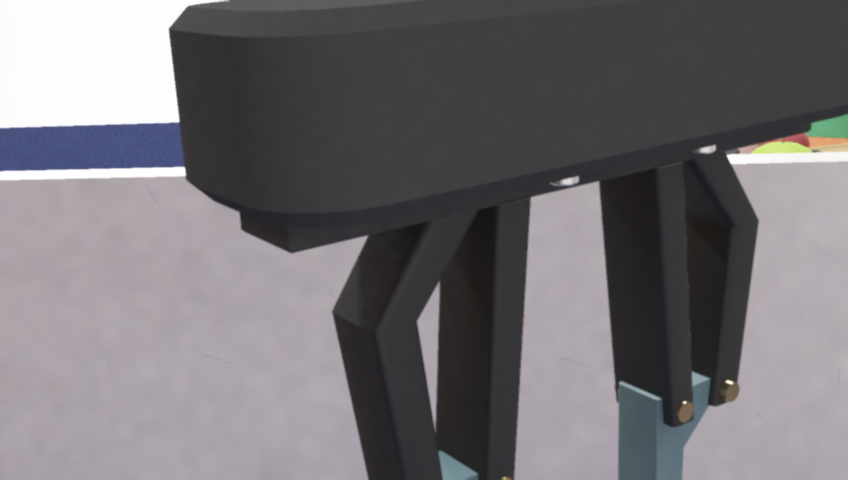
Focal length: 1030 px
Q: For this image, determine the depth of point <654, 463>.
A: 8.7 inches.
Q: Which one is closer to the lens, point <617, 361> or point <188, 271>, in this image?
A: Point <617, 361>.
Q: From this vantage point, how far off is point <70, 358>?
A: 23.8 inches.
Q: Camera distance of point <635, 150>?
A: 6.7 inches.
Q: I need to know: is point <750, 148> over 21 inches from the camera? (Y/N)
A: Y.
